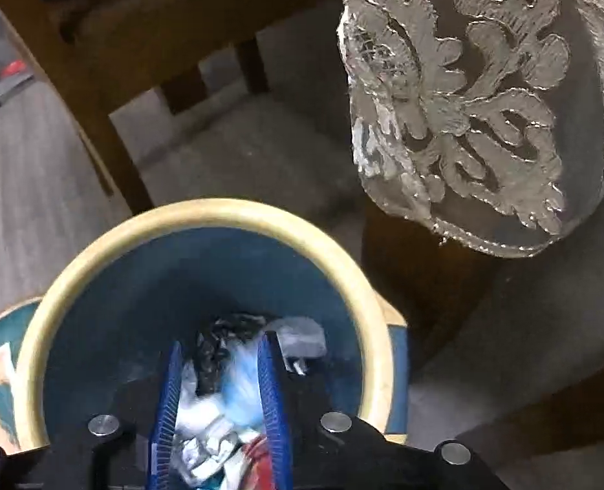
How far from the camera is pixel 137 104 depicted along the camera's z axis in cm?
84.6

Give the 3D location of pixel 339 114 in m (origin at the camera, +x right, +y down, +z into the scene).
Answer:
(0.078, -0.250, 0.742)

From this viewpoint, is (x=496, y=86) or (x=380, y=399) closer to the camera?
(x=496, y=86)

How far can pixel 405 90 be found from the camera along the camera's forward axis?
0.156 meters

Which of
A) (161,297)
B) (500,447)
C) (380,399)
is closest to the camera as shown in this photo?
(380,399)

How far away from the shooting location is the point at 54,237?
647 mm

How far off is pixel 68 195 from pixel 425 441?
764 millimetres

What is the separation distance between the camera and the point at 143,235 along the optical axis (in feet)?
0.961

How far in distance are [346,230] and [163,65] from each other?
14.97 inches

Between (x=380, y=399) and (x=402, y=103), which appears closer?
(x=402, y=103)

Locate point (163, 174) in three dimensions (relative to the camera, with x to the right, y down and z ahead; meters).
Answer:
(-0.253, -0.133, 0.701)

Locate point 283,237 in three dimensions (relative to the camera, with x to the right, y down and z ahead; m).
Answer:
(-0.013, -0.005, 0.282)

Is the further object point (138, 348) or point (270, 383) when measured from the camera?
point (138, 348)

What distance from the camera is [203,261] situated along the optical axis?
33.4cm

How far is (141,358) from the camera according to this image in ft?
1.220

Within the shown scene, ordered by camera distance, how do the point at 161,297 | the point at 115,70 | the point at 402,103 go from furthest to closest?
the point at 161,297
the point at 115,70
the point at 402,103

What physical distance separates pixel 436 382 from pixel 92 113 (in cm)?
47.1

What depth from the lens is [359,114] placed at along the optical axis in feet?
0.686

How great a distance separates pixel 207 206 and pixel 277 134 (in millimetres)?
467

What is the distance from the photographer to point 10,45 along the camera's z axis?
39.81 inches

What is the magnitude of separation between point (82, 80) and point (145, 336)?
0.804ft

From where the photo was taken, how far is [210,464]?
33.4 cm

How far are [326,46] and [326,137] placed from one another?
33.9 centimetres
